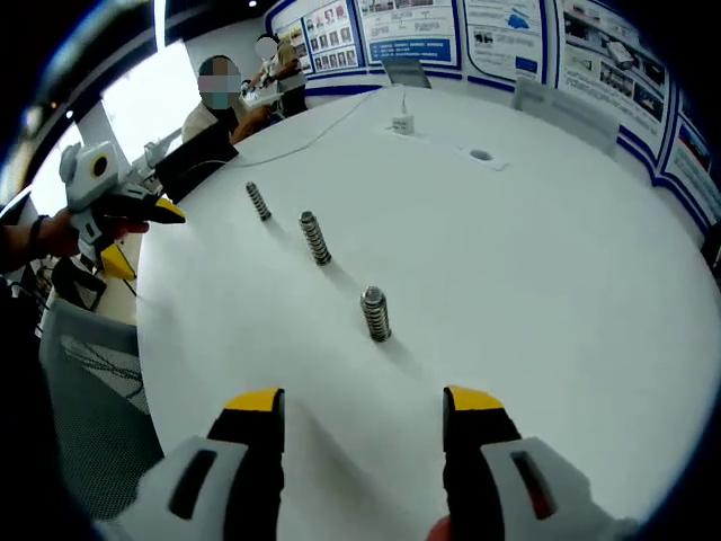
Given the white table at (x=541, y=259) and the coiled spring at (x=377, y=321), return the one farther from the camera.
The white table is the farther one.
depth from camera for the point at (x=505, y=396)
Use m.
0.136 m.
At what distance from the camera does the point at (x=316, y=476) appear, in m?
Close to 0.121 m.
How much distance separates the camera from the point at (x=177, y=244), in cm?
The depth is 31.5 cm.
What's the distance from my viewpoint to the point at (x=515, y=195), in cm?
The point at (x=515, y=195) sits about 26.4 cm away.
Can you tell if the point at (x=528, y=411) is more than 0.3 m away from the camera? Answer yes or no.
No
